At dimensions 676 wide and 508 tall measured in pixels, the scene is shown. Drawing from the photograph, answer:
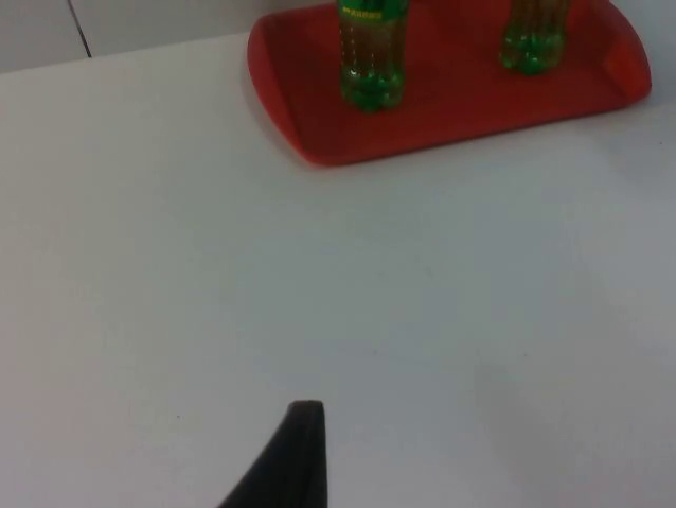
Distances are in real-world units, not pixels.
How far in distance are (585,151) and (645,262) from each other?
0.429 ft

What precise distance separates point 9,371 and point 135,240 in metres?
0.137

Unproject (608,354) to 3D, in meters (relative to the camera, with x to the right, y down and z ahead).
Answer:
(0.188, 0.070, 0.451)

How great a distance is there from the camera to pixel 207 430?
42.4 centimetres

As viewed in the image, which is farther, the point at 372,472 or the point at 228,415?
the point at 228,415

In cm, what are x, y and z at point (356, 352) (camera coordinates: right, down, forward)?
(1.3, 7.0, 45.8)

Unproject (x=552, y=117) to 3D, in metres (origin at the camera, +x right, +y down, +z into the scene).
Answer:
(0.199, -0.127, 0.607)

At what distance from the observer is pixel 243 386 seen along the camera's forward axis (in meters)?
0.444

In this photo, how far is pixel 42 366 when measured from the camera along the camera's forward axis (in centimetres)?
46.0

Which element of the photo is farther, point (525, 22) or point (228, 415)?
point (525, 22)

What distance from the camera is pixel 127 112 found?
0.643 metres

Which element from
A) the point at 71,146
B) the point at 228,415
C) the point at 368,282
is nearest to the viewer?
the point at 228,415

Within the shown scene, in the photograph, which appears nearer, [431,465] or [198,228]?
[431,465]

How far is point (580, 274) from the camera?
49.8cm

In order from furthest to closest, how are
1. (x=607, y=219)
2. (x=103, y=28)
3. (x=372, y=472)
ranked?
1. (x=103, y=28)
2. (x=607, y=219)
3. (x=372, y=472)

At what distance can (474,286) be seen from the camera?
493 mm

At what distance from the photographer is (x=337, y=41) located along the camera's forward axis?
693 millimetres

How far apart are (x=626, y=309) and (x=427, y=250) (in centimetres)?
15.1

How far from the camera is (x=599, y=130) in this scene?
605 mm

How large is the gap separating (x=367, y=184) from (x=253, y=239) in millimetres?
113

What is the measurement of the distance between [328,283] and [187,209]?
14.7 cm

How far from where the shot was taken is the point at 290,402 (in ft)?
1.427

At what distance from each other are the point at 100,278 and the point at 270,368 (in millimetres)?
161
